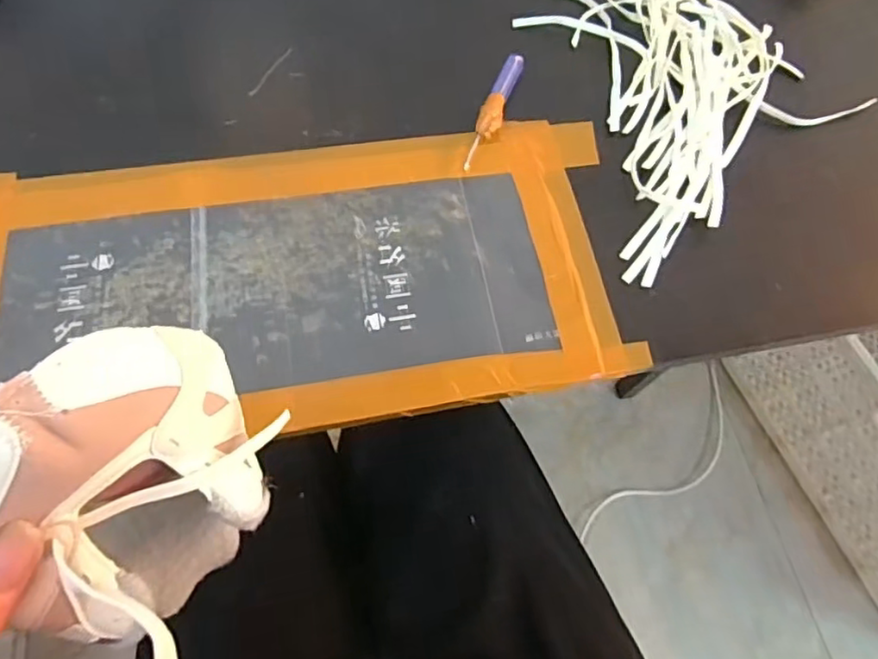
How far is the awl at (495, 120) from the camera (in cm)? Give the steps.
Edges: (516, 54), (469, 170)
True size ≈ 9.9 cm
Apparent size = √((516 - 469)² + (170 - 54)²) = 125 px
Focal length ≈ 610 px
Depth = focal length · true size / apparent size = 610 · 9.9 / 125 = 48.3 cm
